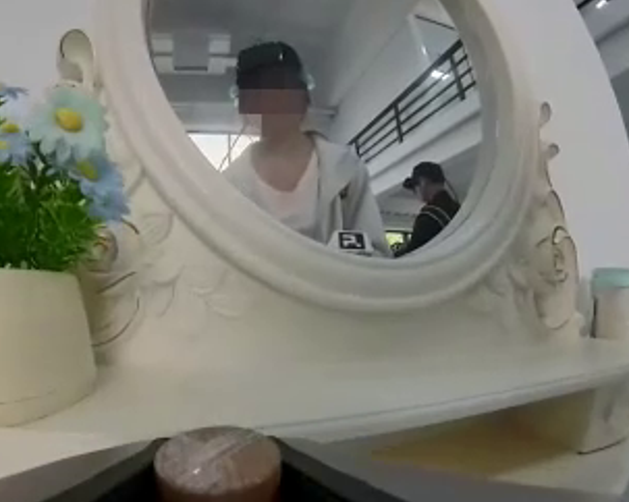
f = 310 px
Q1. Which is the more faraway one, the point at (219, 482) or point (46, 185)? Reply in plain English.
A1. I'd go with point (46, 185).

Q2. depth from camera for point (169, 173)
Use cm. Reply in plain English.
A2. Its depth is about 23.3 cm.

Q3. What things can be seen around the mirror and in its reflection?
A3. Potted flowers, a container with a pale green lid, two people, a railing

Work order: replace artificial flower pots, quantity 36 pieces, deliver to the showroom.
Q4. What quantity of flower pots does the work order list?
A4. 36 pieces

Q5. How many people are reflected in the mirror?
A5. Two people are reflected in the mirror.

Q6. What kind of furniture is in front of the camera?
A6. A white dressing table with a mirror

